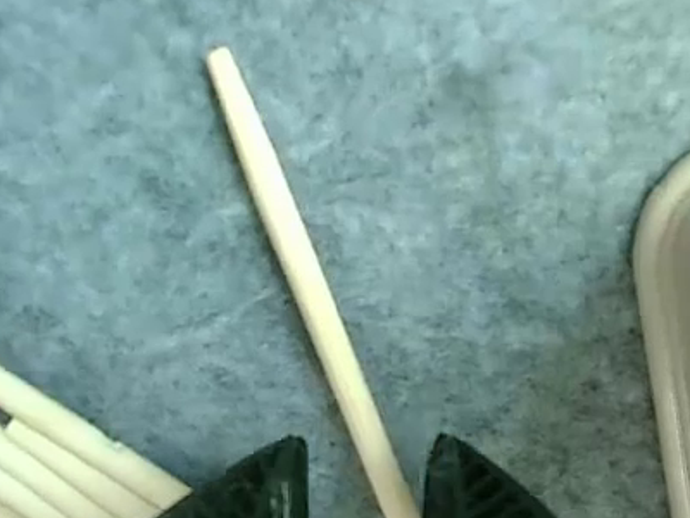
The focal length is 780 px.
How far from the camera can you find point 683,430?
0.132m

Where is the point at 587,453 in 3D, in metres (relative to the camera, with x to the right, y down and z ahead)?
(0.045, 0.036, 0.141)

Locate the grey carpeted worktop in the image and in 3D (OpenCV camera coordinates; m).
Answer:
(563,90), at (0.034, -0.026, 0.125)

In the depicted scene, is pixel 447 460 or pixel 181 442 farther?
pixel 181 442

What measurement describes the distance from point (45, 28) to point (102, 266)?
1.46 inches

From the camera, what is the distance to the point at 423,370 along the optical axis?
13.6cm

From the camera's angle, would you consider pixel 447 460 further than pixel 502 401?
No

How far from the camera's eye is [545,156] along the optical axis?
0.417 ft

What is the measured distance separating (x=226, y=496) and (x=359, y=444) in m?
0.034

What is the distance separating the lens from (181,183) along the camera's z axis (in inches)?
4.97

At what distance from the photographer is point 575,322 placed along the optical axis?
134 millimetres

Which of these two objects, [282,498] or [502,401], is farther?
[502,401]

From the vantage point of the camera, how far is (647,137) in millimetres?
127

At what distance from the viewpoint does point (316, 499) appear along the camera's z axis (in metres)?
0.142

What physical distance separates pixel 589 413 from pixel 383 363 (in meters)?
0.039

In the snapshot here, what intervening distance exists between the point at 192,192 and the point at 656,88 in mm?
76

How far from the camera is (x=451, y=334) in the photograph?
134 millimetres

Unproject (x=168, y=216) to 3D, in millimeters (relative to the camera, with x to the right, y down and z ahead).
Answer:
(-29, -7, 128)
